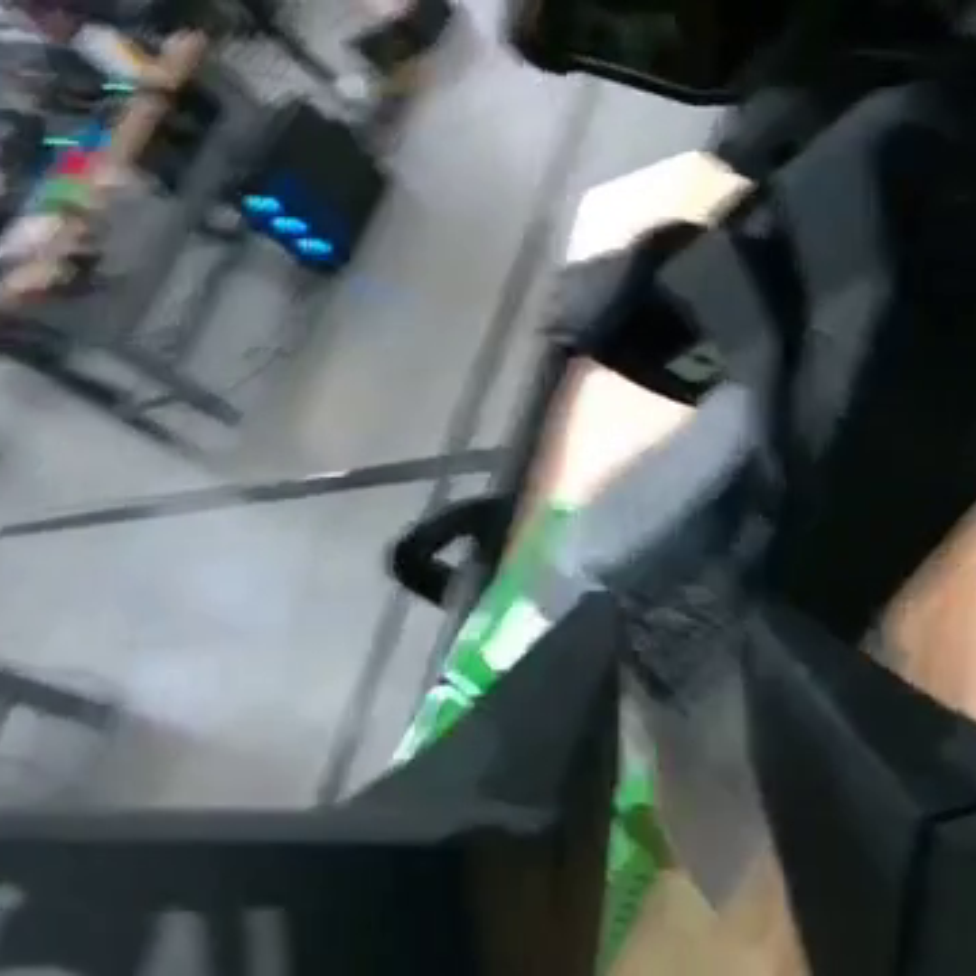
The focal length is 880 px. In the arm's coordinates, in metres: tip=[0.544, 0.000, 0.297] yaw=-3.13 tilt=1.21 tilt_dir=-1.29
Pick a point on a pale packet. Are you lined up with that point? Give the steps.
Pale packet: at (698, 733)
Where the gripper would land if lowered vertically: (730, 679)
Offset right in the image ≈ -0.007 m
Offset up in the image ≈ -0.004 m
Image right, in the arm's axes = (cos(yaw), sin(yaw)) = (cos(-3.13), sin(-3.13)) = (-1.000, -0.012)
Image up, in the arm's axes = (-sin(yaw), cos(yaw)) = (0.012, -1.000)
Move = offset right × image right + offset up × image up = -0.007 × (-1.000, -0.012) + (-0.004) × (0.012, -1.000) = (0.007, 0.004) m
New position = tip + move = (0.544, 0.000) + (0.007, 0.004) = (0.551, 0.004) m
Length of the move = √(0.007² + 0.004²) = 0.008 m
Lined up (within 0.02 m)? 0.008 < 0.02, so yes
